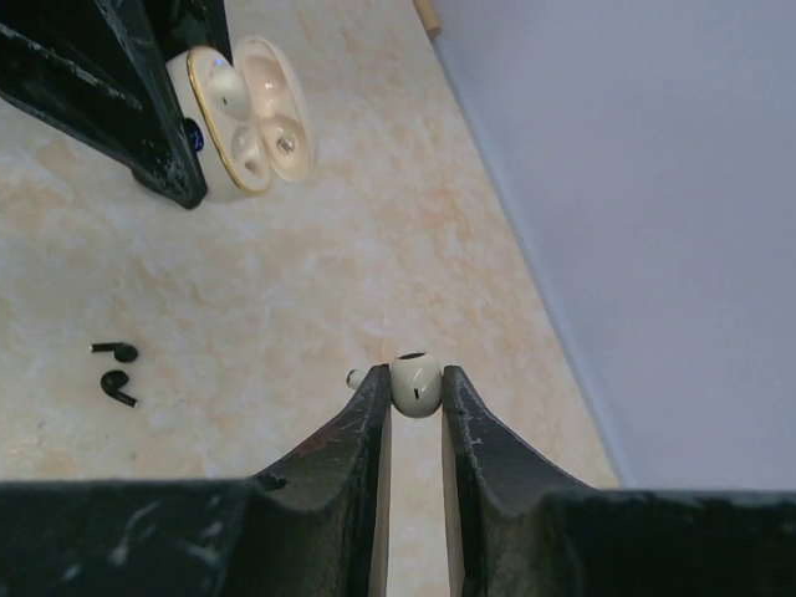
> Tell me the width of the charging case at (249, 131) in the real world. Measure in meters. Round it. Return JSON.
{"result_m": 0.04}
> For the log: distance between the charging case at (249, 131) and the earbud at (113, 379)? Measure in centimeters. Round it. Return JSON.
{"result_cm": 28}
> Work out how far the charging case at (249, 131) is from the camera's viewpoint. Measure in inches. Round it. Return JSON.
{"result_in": 8}
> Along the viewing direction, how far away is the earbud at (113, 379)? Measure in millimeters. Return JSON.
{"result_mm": 388}
